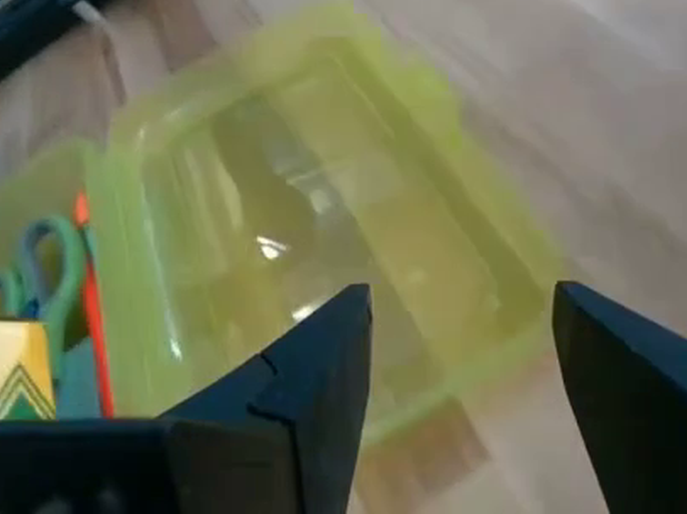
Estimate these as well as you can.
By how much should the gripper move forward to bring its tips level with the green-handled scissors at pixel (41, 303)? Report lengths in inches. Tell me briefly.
The green-handled scissors at pixel (41, 303): 5 in.
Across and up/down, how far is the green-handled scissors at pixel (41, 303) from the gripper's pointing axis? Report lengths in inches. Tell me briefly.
Move the gripper 8 in left and 3 in down.
